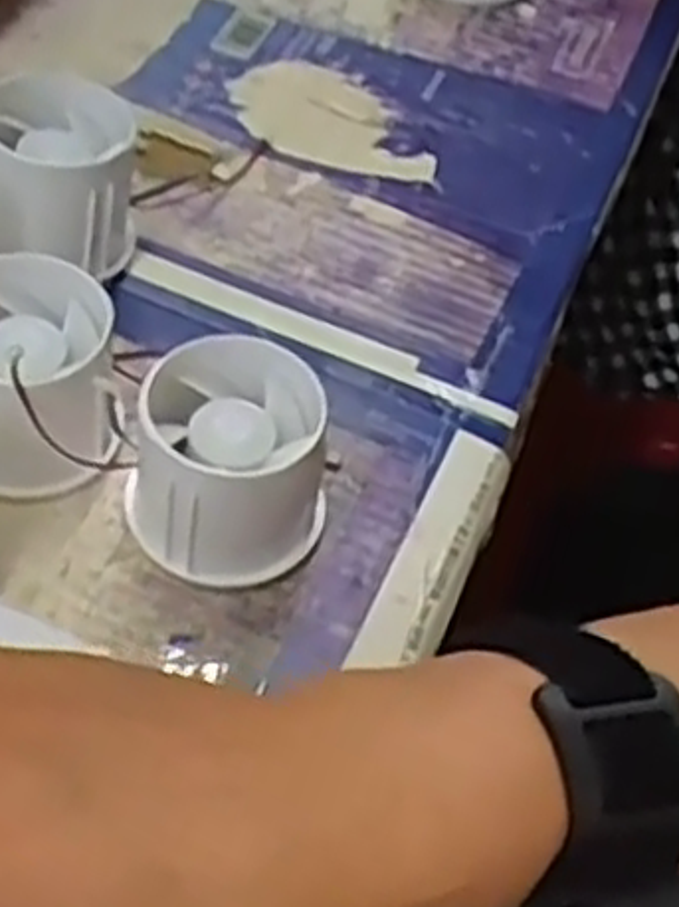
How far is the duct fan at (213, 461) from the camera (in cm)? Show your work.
Edge pixels: (225, 333), (225, 589)
Physical size ~ 7.3 cm
Apparent size = 589 - 333 = 256 px
Focal length ~ 1290 px
Distance from the camera = focal length * physical size / apparent size = 1290 * 7.3 / 256 = 36.8 cm
